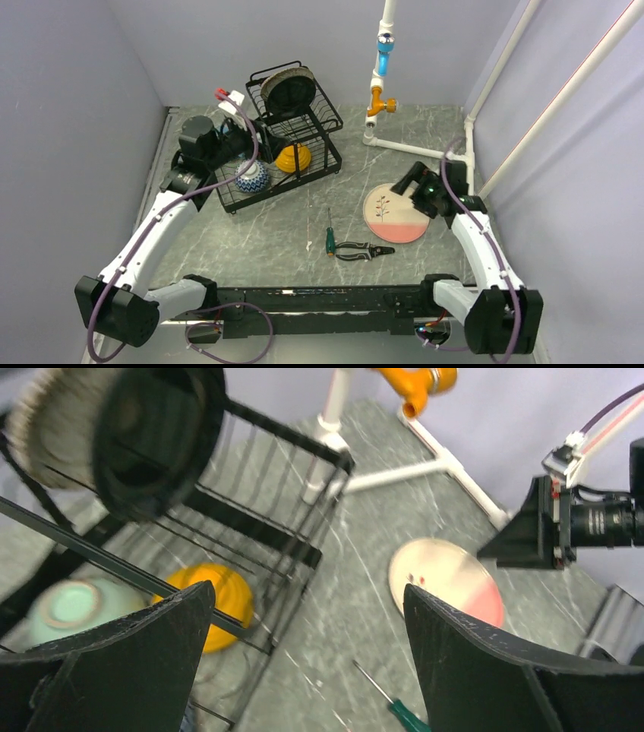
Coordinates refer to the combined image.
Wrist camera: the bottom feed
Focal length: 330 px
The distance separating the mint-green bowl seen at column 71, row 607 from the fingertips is 32 cm.
